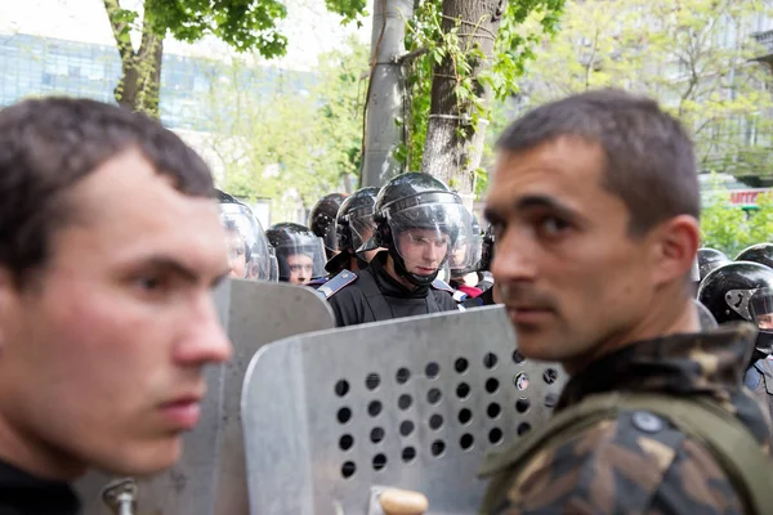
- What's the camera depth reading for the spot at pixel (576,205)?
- 1.86 m
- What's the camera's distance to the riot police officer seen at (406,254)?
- 3.40 m
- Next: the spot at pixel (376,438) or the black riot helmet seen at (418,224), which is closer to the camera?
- the spot at pixel (376,438)
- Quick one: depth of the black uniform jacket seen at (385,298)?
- 3.48 m
